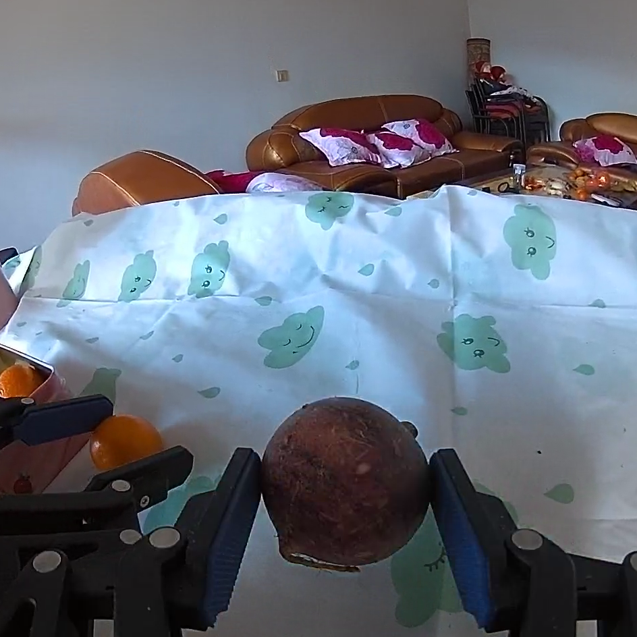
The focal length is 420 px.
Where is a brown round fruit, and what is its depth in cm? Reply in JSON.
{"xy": [346, 490], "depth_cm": 9.8}
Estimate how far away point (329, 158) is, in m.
2.259
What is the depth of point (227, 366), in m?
0.266
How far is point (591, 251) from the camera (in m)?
0.280
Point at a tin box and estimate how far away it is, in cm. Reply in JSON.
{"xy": [36, 461], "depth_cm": 18.1}
